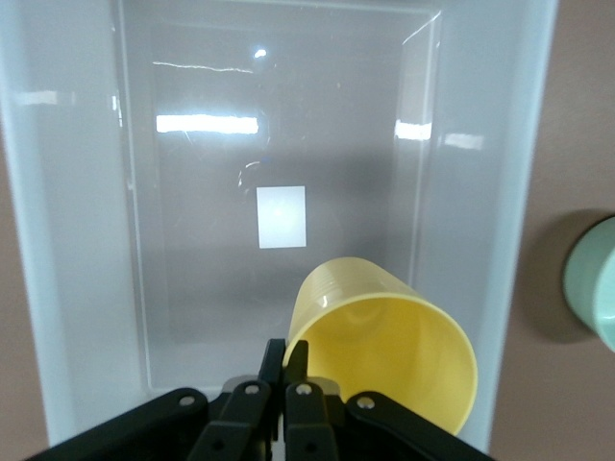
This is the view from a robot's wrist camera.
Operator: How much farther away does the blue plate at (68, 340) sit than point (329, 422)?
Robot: The camera can't see the blue plate from here.
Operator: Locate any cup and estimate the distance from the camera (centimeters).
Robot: (384, 346), 21.7 centimeters
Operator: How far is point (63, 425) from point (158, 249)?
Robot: 12.3 centimeters
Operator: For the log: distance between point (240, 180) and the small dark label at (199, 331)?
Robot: The camera can't see the small dark label from here.
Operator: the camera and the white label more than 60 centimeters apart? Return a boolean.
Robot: false
